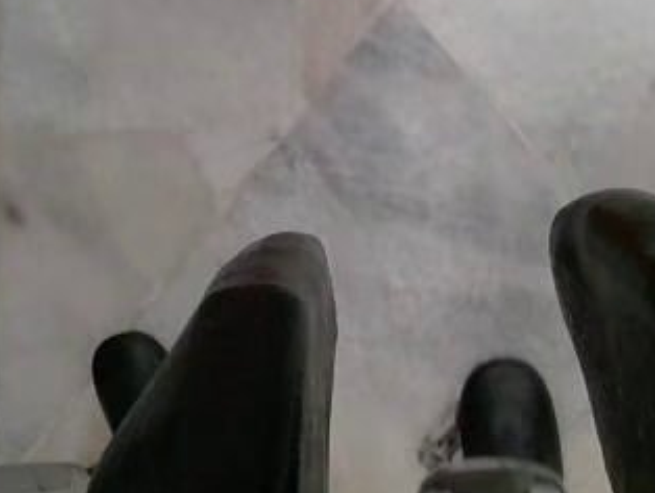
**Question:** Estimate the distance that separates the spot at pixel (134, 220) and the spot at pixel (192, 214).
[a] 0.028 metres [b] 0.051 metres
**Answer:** b

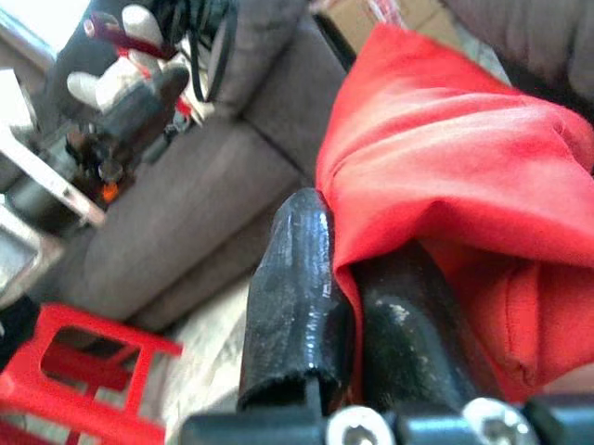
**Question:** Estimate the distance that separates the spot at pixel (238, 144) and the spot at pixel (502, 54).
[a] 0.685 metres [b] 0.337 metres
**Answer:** a

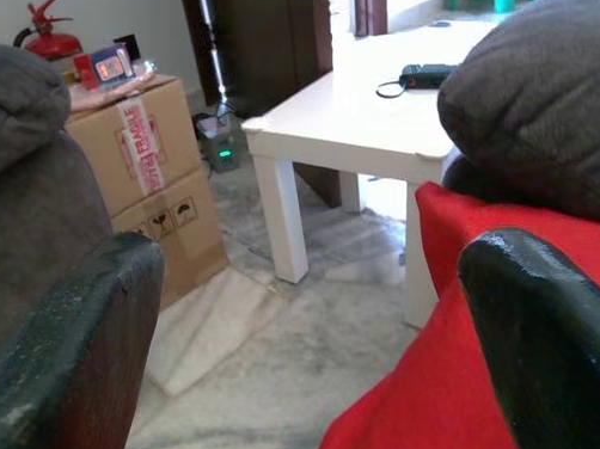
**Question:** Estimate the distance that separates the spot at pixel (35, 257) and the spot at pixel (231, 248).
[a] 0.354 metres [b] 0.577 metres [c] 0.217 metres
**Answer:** b

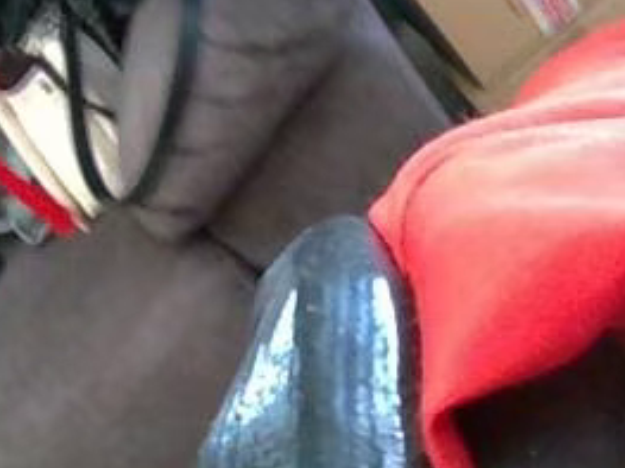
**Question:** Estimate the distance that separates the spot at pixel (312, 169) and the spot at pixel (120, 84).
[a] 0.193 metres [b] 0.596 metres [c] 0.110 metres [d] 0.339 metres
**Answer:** a

